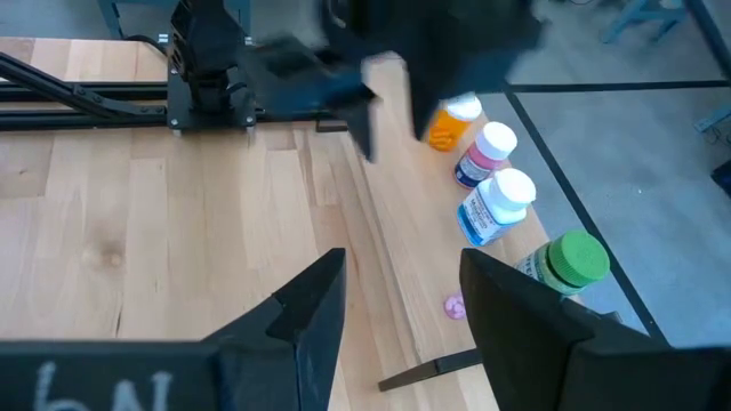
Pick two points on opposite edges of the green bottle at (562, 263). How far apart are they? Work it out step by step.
True size ≈ 4.5 cm
Endpoints: (550, 242), (579, 291)
Size in the image = √((579 − 550)² + (291 − 242)²) = 57 px
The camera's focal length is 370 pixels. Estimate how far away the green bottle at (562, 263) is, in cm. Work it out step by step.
Depth = focal length × true size ÷ size in the image = 370 × 4.5 ÷ 57 = 29.2 cm
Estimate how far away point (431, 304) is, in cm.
34.9
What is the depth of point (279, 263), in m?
0.490
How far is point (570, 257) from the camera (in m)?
0.294
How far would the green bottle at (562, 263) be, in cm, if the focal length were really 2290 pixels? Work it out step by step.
Depth = focal length × true size ÷ size in the image = 2290 × 4.5 ÷ 57 = 180.8 cm
